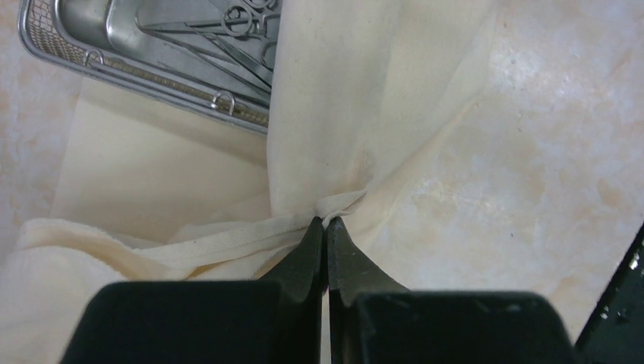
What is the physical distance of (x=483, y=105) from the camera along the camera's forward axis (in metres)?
0.254

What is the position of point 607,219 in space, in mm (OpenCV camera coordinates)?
(211, 28, 244)

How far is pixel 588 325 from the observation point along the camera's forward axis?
25.2cm

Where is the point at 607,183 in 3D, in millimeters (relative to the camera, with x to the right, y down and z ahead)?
(210, 1, 242)

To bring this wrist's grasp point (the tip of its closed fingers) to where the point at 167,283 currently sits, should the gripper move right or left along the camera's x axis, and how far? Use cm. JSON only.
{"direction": "left", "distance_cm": 1.7}

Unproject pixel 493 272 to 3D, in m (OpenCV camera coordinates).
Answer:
(0.133, 0.073, 0.261)

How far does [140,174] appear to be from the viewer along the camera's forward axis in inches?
12.35

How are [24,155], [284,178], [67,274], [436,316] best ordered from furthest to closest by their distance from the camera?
[24,155] → [67,274] → [284,178] → [436,316]

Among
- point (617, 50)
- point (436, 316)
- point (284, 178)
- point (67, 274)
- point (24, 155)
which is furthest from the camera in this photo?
point (24, 155)

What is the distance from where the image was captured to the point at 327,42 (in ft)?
0.668

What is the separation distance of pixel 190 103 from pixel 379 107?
169 mm

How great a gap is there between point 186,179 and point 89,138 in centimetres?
11.4

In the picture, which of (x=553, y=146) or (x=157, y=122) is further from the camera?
(x=157, y=122)

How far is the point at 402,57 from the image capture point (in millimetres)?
232

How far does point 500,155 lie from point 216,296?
0.875 feet

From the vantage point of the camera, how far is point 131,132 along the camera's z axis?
31.3cm

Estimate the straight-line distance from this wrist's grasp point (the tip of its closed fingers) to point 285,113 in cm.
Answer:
8.1

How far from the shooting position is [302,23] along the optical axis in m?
0.198

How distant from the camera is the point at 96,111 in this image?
31.8 cm

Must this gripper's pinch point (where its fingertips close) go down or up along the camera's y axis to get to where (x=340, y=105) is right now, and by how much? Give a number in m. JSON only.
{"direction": "up", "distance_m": 0.067}

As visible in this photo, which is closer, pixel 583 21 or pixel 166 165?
pixel 583 21

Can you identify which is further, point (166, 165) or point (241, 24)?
point (166, 165)

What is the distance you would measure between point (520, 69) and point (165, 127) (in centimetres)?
30.6

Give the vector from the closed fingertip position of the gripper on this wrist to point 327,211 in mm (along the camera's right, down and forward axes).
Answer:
(0, -5, 10)

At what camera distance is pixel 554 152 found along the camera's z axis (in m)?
0.247

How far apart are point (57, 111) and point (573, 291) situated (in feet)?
1.624

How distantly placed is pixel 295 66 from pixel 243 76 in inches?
4.28
